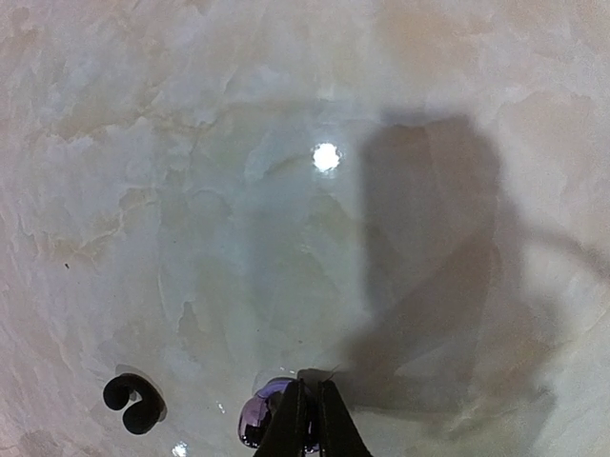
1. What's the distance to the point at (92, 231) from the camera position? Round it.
0.11 meters.
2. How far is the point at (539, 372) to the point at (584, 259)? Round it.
0.04 meters.
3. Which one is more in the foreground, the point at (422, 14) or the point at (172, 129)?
The point at (422, 14).
